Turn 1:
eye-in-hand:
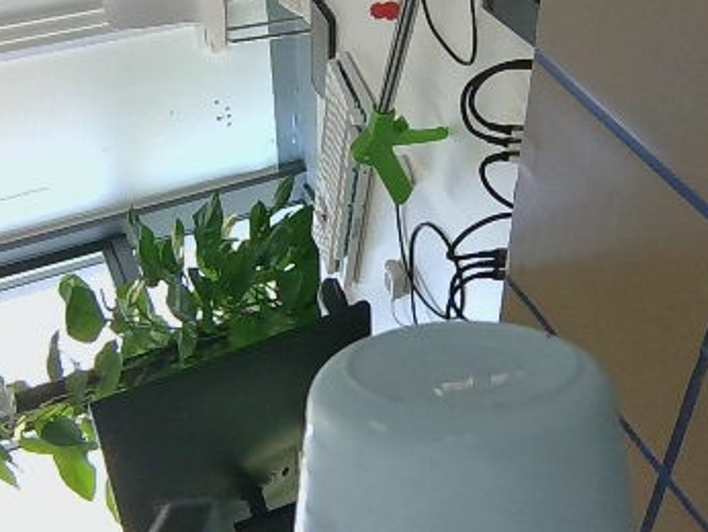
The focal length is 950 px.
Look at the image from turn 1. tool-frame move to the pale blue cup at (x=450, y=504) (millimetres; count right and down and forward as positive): (-9, -8, -11)
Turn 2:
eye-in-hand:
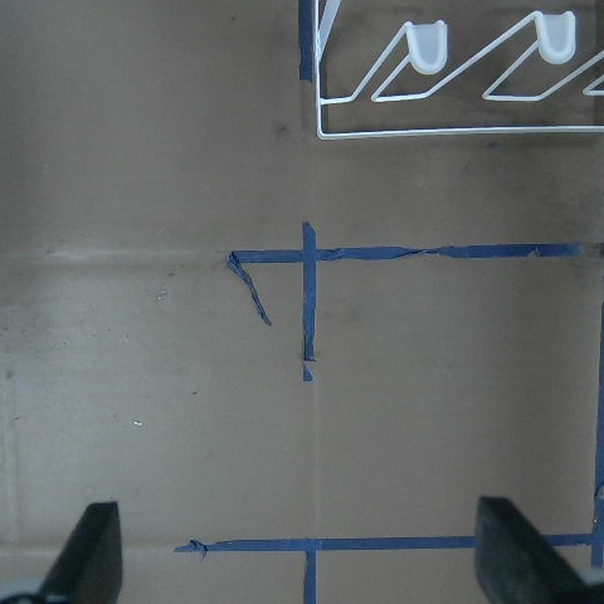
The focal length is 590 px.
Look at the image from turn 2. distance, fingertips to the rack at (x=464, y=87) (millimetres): 397
